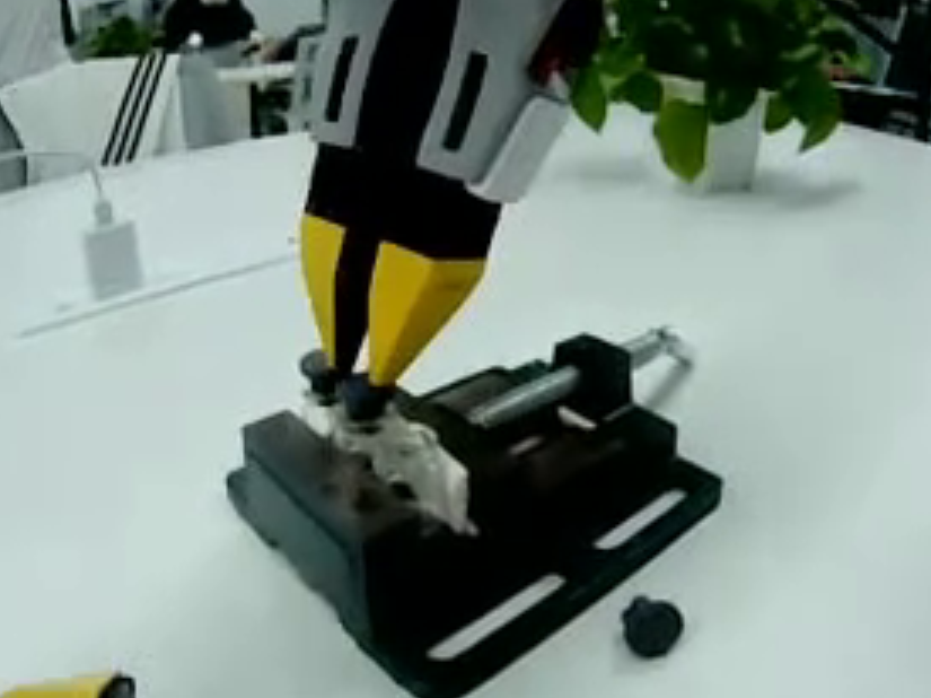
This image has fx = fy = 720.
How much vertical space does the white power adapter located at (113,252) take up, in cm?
6.0 cm
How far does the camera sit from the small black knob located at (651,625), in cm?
20.4 cm
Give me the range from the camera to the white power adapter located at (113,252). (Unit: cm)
42.8 cm
